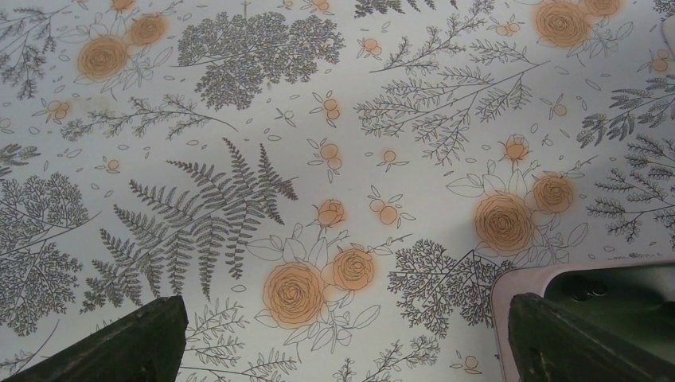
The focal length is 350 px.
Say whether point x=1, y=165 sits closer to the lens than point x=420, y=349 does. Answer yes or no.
No

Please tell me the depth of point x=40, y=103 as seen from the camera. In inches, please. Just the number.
10.2

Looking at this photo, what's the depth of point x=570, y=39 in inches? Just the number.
10.5

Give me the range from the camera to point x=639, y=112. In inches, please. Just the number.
9.8

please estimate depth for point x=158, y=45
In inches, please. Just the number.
10.7

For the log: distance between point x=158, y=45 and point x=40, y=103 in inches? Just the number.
3.8

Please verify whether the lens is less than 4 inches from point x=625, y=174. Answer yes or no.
No

